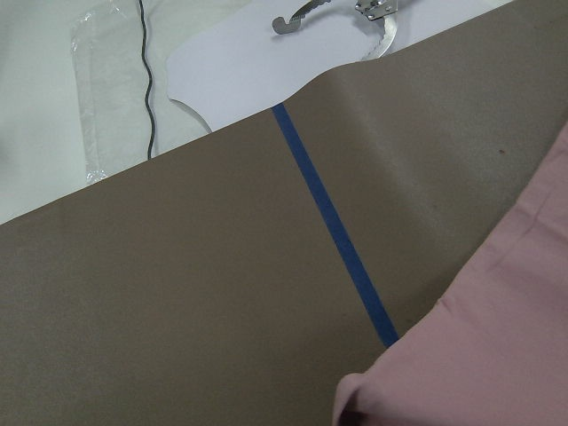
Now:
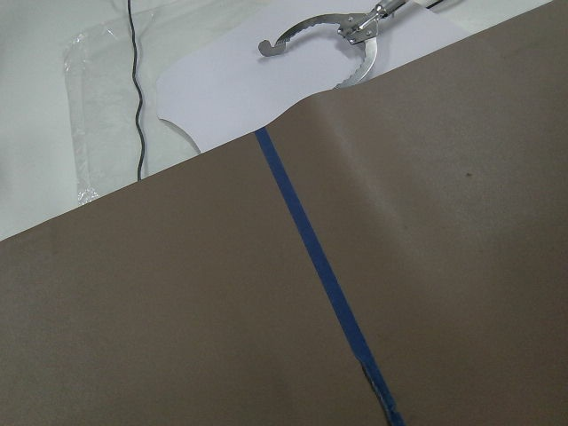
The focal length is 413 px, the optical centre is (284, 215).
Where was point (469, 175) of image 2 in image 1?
[501, 152]
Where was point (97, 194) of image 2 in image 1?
[106, 175]
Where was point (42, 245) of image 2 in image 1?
[50, 225]
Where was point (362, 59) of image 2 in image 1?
[381, 36]
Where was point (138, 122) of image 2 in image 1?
[147, 102]
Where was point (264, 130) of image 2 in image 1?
[282, 106]
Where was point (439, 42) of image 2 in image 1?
[462, 17]
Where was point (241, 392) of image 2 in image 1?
[261, 378]
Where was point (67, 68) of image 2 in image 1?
[74, 48]
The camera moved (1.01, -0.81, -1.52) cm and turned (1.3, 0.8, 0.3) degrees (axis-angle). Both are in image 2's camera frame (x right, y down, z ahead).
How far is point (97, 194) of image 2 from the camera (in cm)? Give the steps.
Same point in image 1: (106, 175)
Lens distortion: small
Without the rotation = (106, 175) rotated by (-1.3, -0.8, -0.3) degrees = (99, 185)
Disparity in y = 185 - 194 = -9 px, too small to triangulate
Estimated depth ≈ 48.3 cm
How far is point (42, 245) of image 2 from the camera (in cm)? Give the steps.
Same point in image 1: (50, 225)
Lens distortion: small
Without the rotation = (50, 225) rotated by (-1.3, -0.8, -0.3) degrees = (42, 236)
Disparity in y = 236 - 245 = -9 px, too small to triangulate
Estimated depth ≈ 33.9 cm
